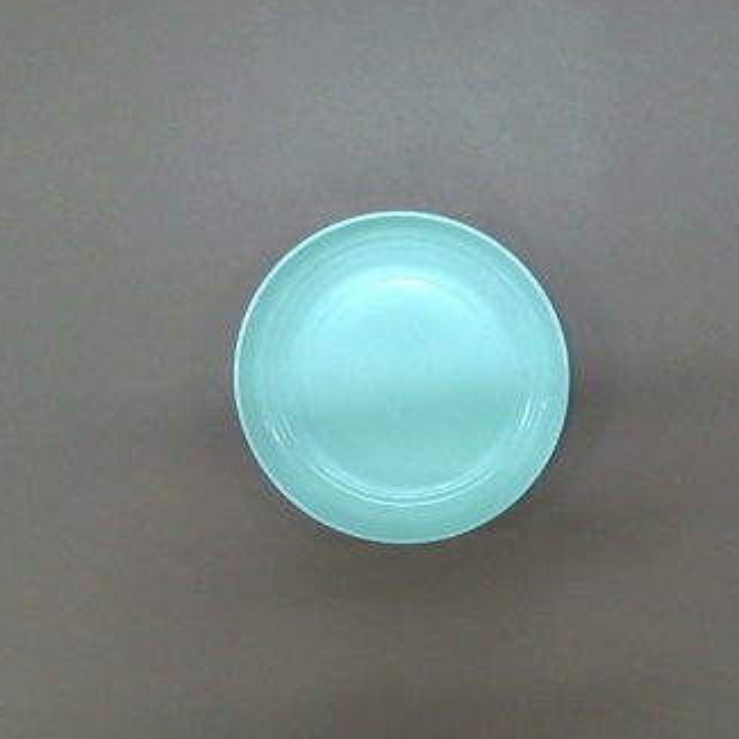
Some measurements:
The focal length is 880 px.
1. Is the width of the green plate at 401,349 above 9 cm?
yes
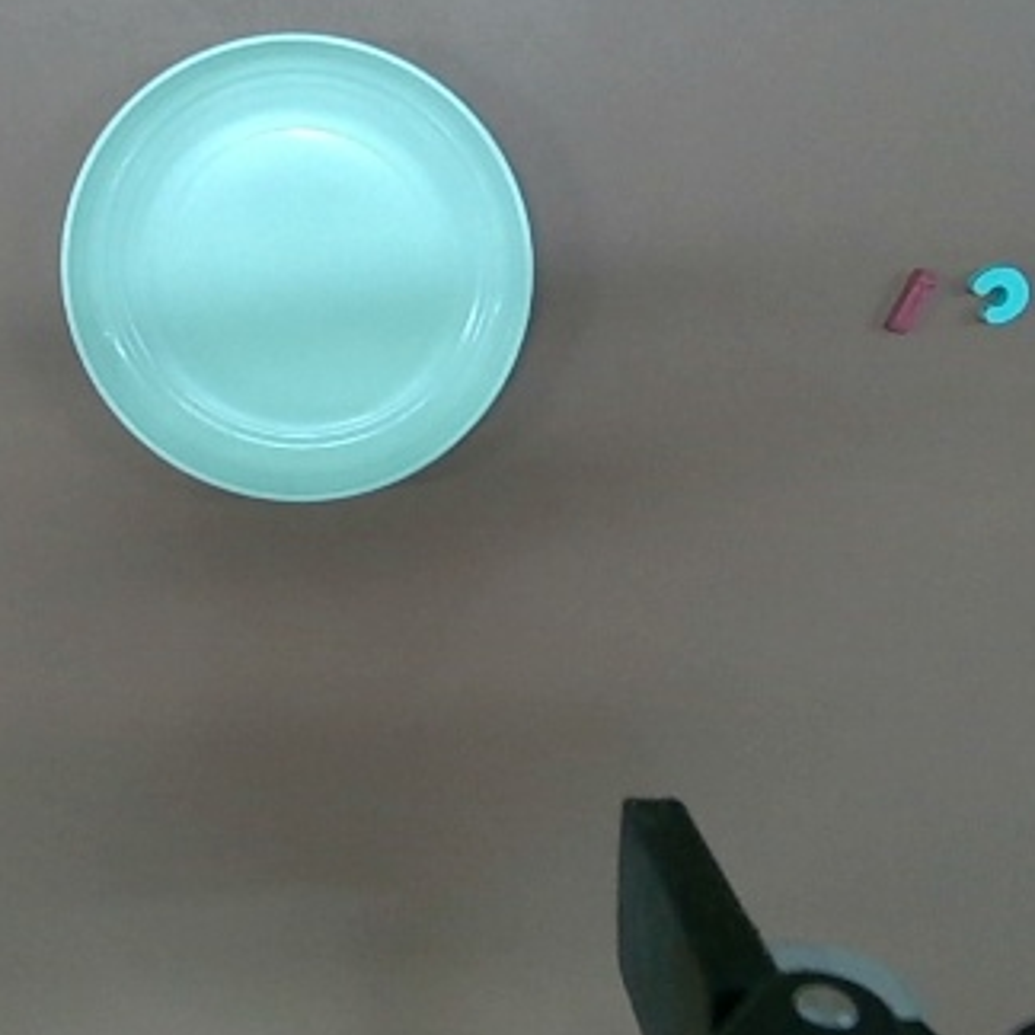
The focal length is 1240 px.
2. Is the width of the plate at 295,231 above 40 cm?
no
